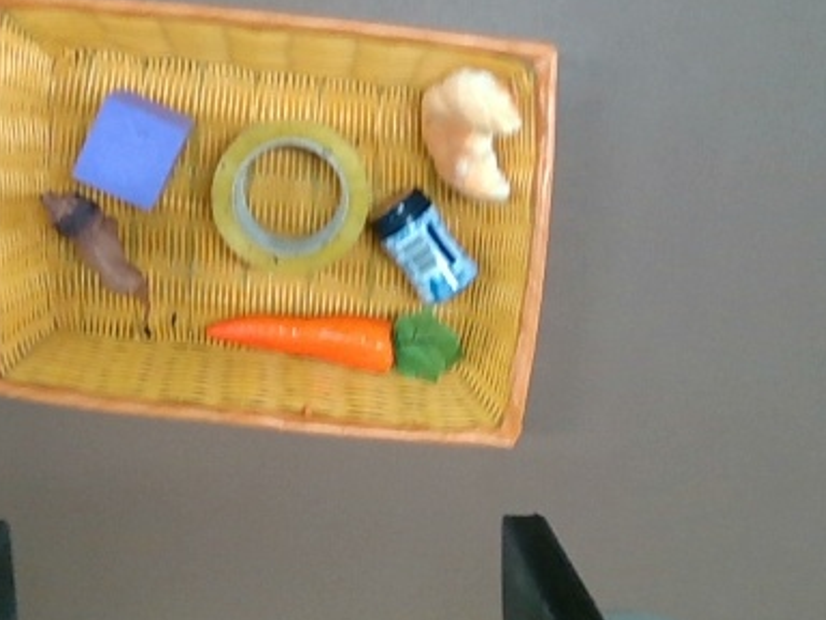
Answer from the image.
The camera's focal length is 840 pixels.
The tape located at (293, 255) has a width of 0.111 m.
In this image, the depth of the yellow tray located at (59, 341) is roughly 0.634 m.
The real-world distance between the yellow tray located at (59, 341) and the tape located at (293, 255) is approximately 0.194 m.
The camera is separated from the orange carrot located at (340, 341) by 0.623 m.
